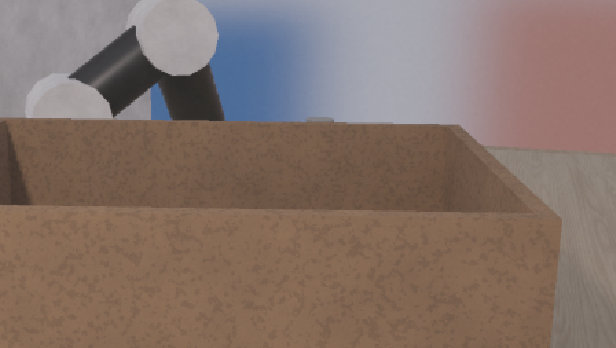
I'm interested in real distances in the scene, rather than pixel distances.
Going straight from point 248,318 to point 190,118 covers 617 millimetres.
The camera sees point 145,107 at a depth of 1925 millimetres.
The camera is separated from point 190,118 by 1054 millimetres.
The direct distance between point 510,270 and point 62,277 works out to 241 millimetres.
The segment joining point 145,107 and point 454,142 has a length of 1319 millimetres.
From where the picture was taken, point 171,314 is about 465 millimetres away.
In this image, the depth of point 62,277 is roughly 459 millimetres.
Point 248,318 has a depth from the camera of 466 millimetres.
